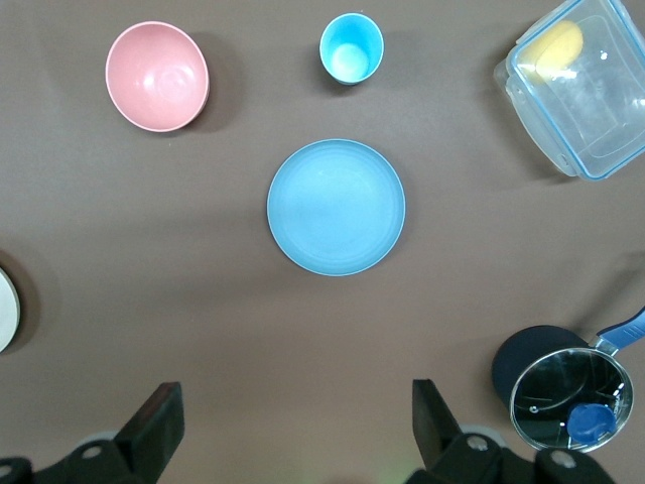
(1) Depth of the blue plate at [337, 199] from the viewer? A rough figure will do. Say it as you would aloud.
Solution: Five hundred eighty-four millimetres.
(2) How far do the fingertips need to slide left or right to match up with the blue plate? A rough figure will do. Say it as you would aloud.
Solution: Thirty-three millimetres to the right.
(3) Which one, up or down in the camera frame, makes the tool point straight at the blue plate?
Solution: Up.
